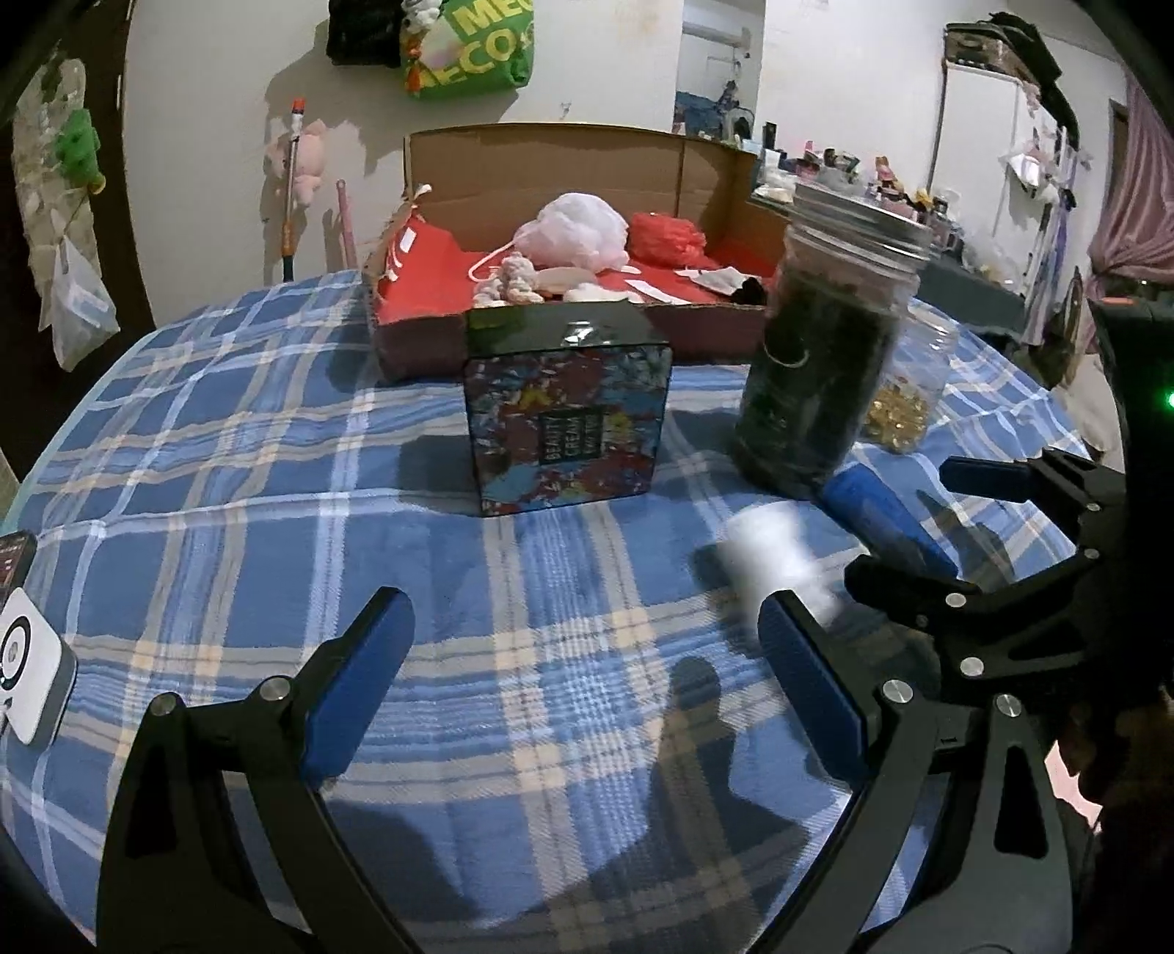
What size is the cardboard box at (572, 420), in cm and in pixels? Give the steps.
Real span ≈ 7.4 cm
Opposite edges: (562, 303), (579, 502)
Span in the image = √((579 - 562)² + (502 - 303)²) = 200 px
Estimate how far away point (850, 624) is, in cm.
13.6
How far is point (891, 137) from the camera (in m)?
1.13
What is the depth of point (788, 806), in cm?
9.0
